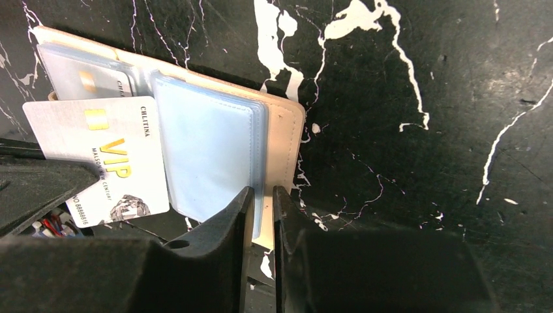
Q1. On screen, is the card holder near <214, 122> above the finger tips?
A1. Yes

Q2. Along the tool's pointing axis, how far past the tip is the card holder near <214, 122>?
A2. 1.6 centimeters

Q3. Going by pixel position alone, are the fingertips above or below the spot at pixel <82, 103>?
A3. Below

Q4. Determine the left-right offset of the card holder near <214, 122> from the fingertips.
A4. Left 2.1 centimeters

